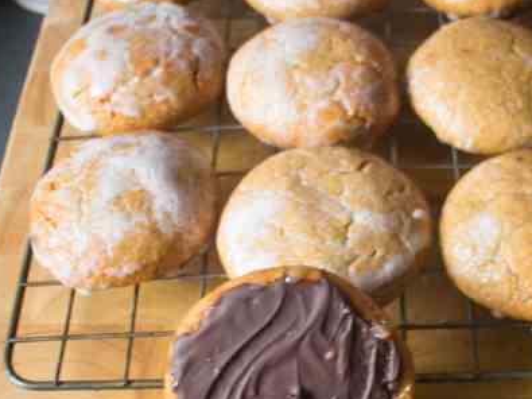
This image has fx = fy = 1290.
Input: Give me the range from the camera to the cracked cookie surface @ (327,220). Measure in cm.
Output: 42.5
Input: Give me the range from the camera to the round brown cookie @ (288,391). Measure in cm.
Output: 38.8
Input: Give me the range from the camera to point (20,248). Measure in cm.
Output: 46.2
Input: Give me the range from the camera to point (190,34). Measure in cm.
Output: 47.9
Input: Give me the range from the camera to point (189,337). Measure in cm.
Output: 39.8
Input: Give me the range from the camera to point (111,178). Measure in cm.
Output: 43.7
